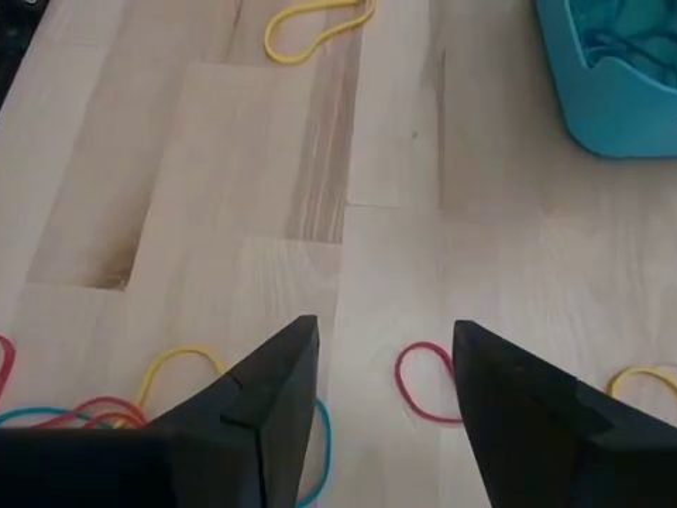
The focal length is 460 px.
<question>How much larger is the depth of the surface at <357, 40> than that of the surface at <388, 223> in cm?</question>
<answer>~4cm</answer>
<question>Is the surface at <278, 107> in front of the surface at <248, 345>, as seen from the camera?</question>
<answer>nope</answer>
<question>Tell me how far into the scene the surface at <430, 195> sits, measured from the camera. [cm]</question>
<answer>~22cm</answer>
<question>depth from camera for the surface at <89, 243>
[cm]</question>
<answer>~21cm</answer>
<question>Let me know the depth of the surface at <667, 27>. [cm]</question>
<answer>~26cm</answer>
<question>How far is the surface at <248, 345> away from the surface at <667, 27> in cm?</question>
<answer>~29cm</answer>
